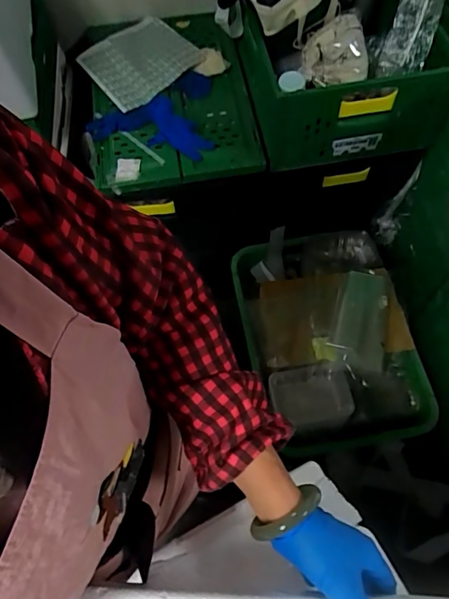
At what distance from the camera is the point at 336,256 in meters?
1.143

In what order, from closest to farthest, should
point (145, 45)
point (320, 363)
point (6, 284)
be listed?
1. point (6, 284)
2. point (320, 363)
3. point (145, 45)

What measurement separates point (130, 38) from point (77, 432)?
109.2 centimetres

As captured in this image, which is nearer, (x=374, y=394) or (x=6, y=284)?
(x=6, y=284)

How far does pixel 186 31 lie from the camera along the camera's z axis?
1.079 metres

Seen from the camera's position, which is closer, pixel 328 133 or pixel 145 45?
pixel 328 133

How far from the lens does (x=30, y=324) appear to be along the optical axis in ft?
0.783

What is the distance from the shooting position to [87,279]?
0.289 metres

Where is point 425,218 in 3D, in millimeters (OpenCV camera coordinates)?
(449, -182, 1012)

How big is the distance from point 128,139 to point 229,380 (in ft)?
2.490

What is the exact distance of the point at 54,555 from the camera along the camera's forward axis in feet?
0.847

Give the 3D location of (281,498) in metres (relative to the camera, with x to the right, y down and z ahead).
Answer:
(0.049, 0.170, 0.387)

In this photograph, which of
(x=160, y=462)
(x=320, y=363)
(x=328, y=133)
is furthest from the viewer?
(x=320, y=363)

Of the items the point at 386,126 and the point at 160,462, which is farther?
the point at 386,126

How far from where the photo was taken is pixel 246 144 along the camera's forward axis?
952 millimetres

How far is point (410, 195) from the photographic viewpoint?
101.6cm

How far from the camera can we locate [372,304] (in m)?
0.997

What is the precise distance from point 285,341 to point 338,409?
0.179 metres

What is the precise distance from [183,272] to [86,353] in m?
0.137

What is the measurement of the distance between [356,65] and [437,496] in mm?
1014

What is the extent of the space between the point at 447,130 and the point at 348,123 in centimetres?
20.0

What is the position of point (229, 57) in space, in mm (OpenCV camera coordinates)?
(10, -548, 1029)

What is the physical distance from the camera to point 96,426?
0.283 meters
